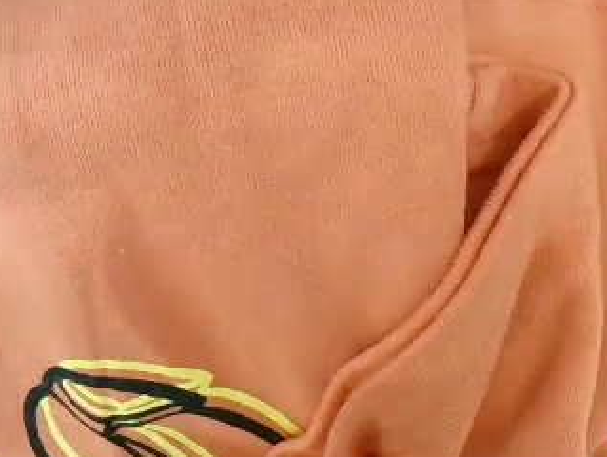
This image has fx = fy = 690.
1. distance the spot at <564, 419> and the orange-red T-shirt located at <214, 162>
I need it in millimetres. A rough figure will do.
roughly 83 millimeters
2. Can you tell if the spot at <233, 84> is more than 60 millimeters away from the camera?
yes
3. farther from camera: the orange-red T-shirt located at <214, 162> than the spot at <80, 454>?
no
4. What's the length of the vector from the spot at <233, 84> to the spot at <77, 39>? I need it in millimetres. A rough figure will do.
roughly 27 millimeters
5. Can you estimate how far the spot at <474, 164> is from the spot at <80, 454>? I need it in millimetres. A rough figure will do.
roughly 97 millimeters
